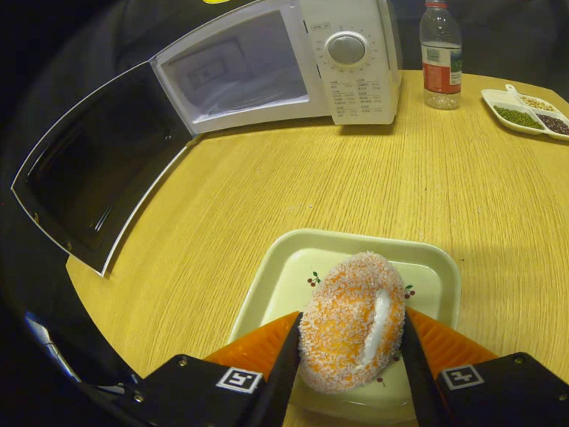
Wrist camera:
From the viewpoint of this photo, the sugar-coated orange doughnut located at [351, 322] is 4.2 inches away.
A string stretched from the pale square plate located at [319, 255] to the table located at [504, 196] would measure 7.3 inches.
From the camera's viewpoint, the closer of the bottle located at [441, 55] and the table located at [504, 196] is the table.
The distance between the lens and the pale square plate located at [319, 255] is 7.6 inches.
The wooden bench located at [504, 226] is at a depth of 5.2 inches.
The distance from pixel [352, 304] to pixel [373, 120] is 9.6 inches.
